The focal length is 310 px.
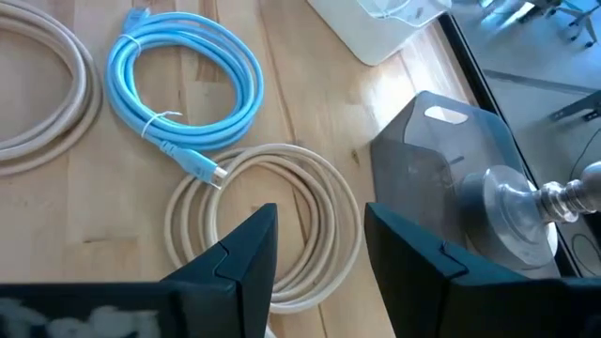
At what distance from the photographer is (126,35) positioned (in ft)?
0.871

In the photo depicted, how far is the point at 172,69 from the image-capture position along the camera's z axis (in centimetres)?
28.8

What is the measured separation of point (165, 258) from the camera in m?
0.223

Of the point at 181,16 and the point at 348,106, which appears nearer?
the point at 181,16

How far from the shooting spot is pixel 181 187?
246 millimetres

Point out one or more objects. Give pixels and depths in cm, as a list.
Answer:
- beige coil (322, 225): 28.8 cm

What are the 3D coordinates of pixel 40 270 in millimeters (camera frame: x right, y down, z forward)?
(-164, 66, 192)

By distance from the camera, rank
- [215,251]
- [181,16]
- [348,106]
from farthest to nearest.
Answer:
[348,106], [181,16], [215,251]

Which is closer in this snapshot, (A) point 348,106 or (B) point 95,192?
(B) point 95,192

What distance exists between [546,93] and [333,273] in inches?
133.40

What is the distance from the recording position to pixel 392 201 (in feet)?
1.094

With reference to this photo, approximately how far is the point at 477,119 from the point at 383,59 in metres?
0.144

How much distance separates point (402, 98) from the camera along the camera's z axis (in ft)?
1.360

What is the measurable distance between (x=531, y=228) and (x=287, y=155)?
11.46 inches

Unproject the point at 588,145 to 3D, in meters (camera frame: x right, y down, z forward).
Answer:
(2.470, -0.183, 2.583)

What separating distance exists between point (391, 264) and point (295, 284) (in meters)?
0.184

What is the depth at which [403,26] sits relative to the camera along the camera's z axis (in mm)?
352

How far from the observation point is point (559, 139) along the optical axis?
8.176ft
